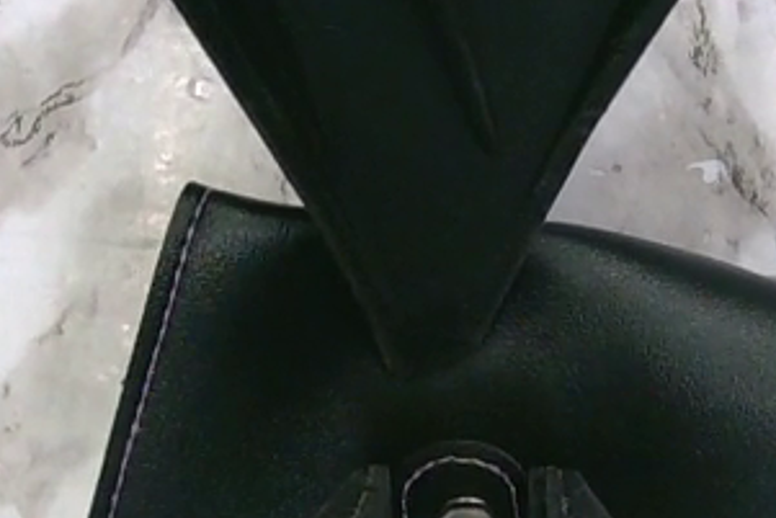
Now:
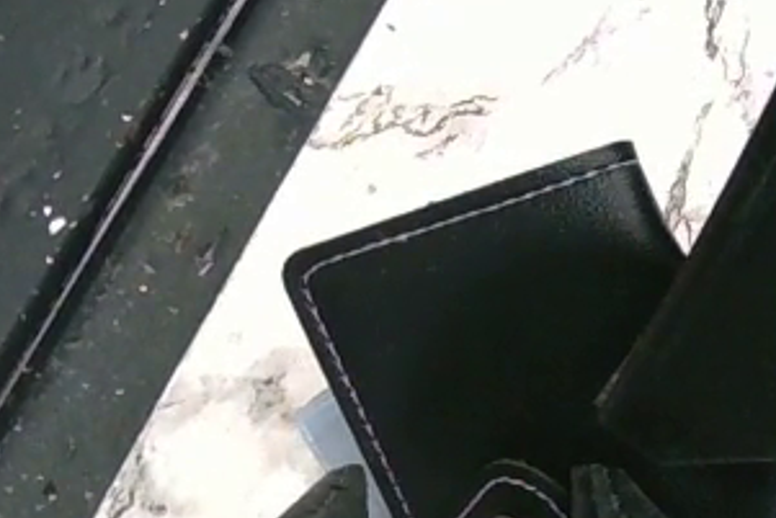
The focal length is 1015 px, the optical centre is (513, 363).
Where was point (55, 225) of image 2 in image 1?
out of view
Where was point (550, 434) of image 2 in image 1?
moved
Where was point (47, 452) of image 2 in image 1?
out of view
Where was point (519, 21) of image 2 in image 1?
out of view
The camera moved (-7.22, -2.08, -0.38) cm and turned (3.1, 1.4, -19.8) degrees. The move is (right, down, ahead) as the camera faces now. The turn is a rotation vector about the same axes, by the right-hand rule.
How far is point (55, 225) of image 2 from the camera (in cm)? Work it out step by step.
Same point in image 1: out of view, so can't triangulate
Estimated depth ≈ 21.1 cm
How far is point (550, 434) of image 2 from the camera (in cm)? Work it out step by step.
Same point in image 1: it moved, so can't triangulate
Estimated depth ≈ 15.0 cm
